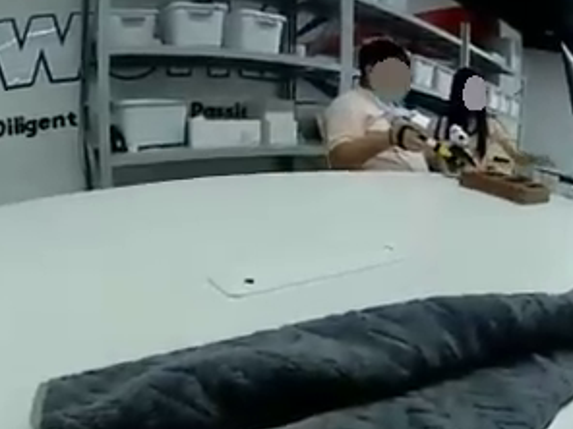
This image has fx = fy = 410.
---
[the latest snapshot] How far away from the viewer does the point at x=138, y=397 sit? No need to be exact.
approximately 18cm
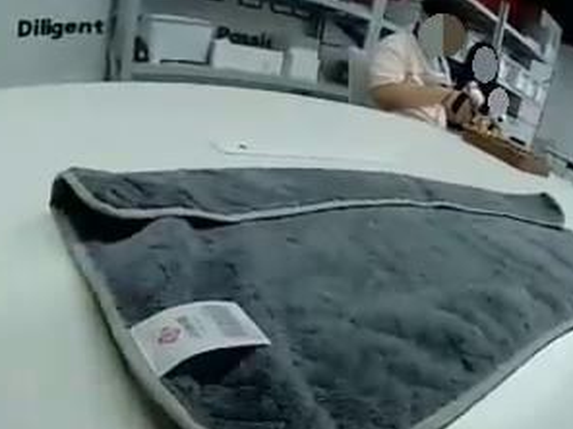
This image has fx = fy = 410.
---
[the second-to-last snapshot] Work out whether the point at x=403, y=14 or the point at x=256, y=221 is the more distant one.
the point at x=403, y=14
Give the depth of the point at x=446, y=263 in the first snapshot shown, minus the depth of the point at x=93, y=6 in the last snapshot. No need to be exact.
-160cm
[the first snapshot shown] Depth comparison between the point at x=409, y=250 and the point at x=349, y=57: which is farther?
the point at x=349, y=57
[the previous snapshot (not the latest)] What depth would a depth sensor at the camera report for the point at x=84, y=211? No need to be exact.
approximately 68cm
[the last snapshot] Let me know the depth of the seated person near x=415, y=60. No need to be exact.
approximately 152cm
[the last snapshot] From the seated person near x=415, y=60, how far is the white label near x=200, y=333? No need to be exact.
approximately 164cm
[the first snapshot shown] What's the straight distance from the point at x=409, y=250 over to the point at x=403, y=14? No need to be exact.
approximately 286cm
